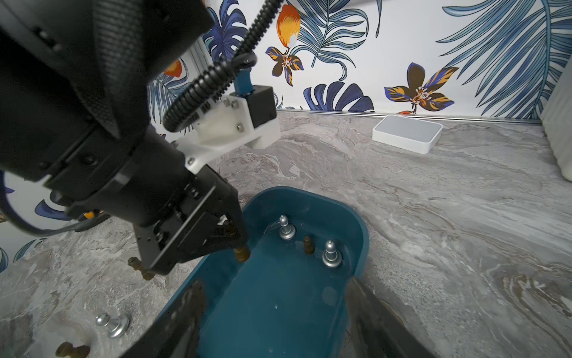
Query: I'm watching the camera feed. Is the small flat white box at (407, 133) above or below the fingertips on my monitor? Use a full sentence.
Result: The small flat white box at (407, 133) appears above the fingertips in the image.
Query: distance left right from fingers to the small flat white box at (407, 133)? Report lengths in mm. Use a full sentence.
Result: Lining my fingers up with the small flat white box takes a sideways move of 248 mm right.
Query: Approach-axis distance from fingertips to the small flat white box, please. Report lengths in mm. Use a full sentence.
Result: Along the tool axis, the small flat white box sits beyond the tool tip by 318 mm.
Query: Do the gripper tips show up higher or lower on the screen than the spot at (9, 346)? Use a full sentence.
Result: The gripper tips are higher in the camera image.
